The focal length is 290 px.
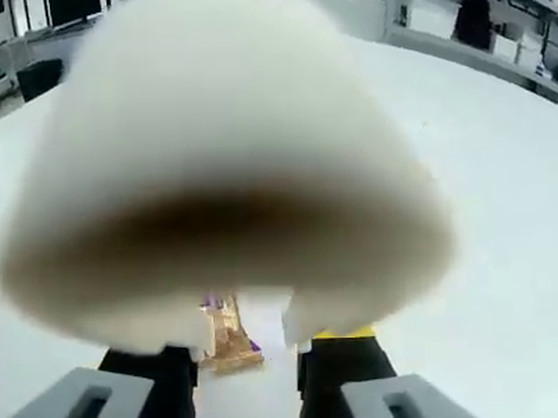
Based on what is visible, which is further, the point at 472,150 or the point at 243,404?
the point at 472,150

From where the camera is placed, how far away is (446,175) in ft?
0.938

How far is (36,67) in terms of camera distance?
4.976 ft

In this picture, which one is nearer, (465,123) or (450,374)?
(450,374)

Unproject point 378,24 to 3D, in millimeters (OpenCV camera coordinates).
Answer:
(882, -1480, 1966)

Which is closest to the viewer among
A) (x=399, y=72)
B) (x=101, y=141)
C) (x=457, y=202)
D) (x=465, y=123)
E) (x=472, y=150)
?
(x=101, y=141)

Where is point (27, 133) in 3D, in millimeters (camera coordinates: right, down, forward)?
(-396, -109, 323)

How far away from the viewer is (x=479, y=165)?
0.305 metres

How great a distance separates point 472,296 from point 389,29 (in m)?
1.974

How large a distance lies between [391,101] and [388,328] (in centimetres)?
37.3

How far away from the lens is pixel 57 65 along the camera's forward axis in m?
1.631

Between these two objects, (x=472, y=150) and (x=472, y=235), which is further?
(x=472, y=150)

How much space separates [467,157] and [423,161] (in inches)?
3.30

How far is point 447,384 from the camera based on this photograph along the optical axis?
0.134m

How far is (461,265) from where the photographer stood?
200 millimetres

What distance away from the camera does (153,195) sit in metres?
0.037

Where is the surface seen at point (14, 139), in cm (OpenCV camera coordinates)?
(-41.8, -9.9, 31.2)

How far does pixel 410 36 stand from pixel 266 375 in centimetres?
202.9

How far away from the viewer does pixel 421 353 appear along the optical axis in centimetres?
15.1

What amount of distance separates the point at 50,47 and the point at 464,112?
2811mm

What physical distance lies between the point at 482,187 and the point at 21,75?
9.499 feet

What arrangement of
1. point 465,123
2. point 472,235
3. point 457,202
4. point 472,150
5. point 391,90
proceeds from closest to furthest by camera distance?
1. point 472,235
2. point 457,202
3. point 472,150
4. point 465,123
5. point 391,90

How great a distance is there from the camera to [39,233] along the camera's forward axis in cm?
3.5
